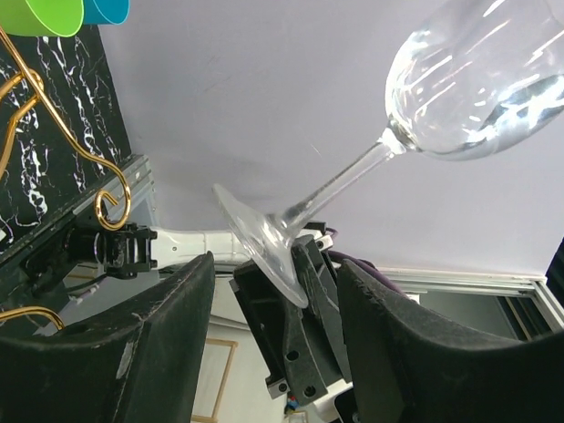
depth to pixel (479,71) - 0.132 m.
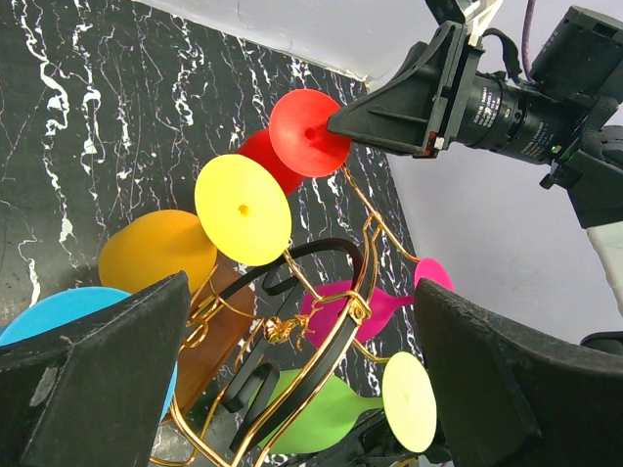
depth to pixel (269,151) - 0.384 m.
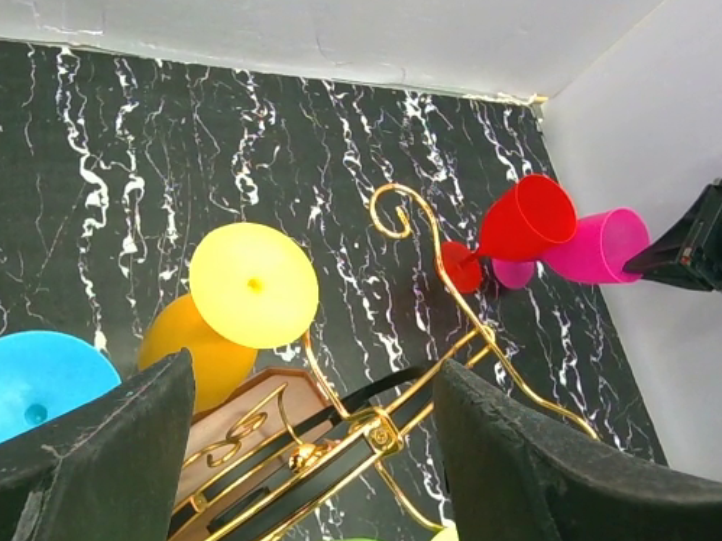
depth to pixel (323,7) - 0.719 m.
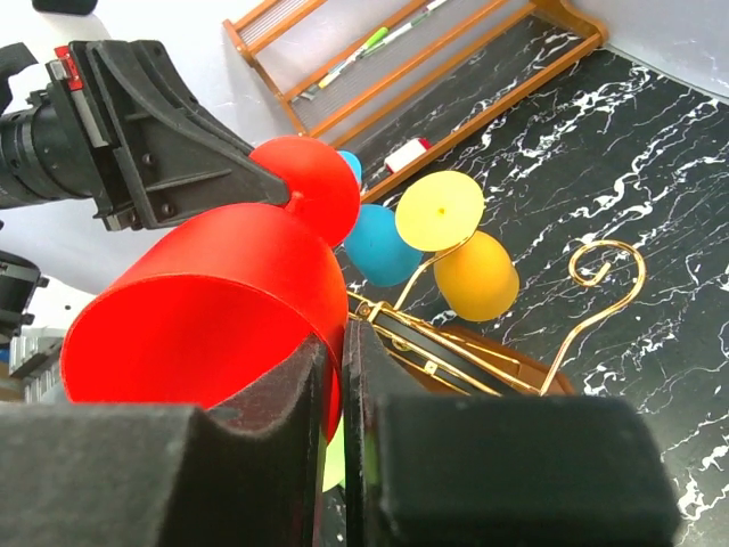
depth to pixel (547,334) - 0.556 m.
